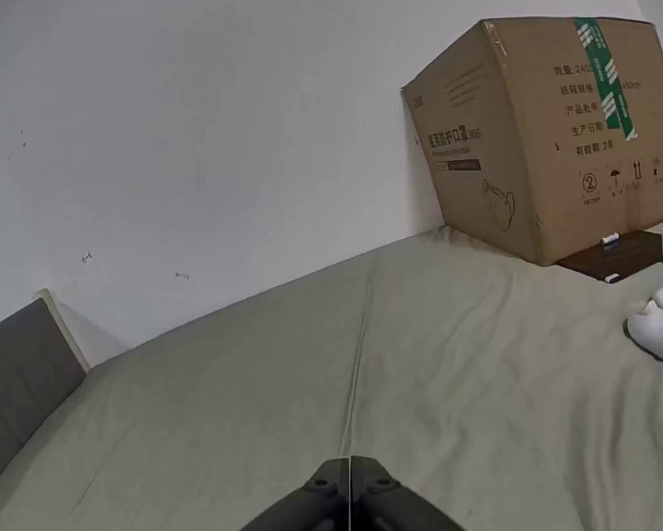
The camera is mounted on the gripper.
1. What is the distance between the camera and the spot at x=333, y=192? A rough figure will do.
119cm.
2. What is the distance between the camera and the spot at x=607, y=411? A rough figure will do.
27cm.
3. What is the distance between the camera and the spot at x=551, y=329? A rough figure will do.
44cm.
